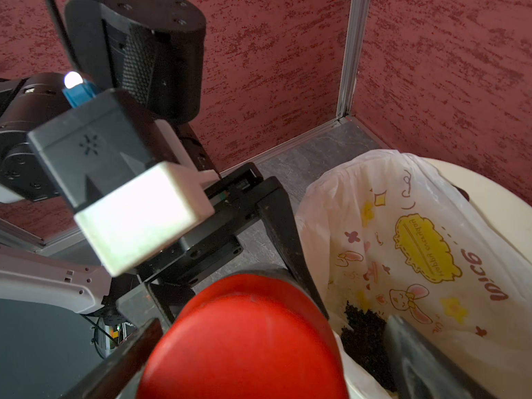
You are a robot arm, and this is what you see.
Query: Which half of the photo could you skip when looking for the part of the white printed bag seen at x=410, y=232, left or right?
Result: left
Query: Which thirds line could the white printed bag seen at x=410, y=232 reach without crossing the centre of the frame: right or left?
Result: right
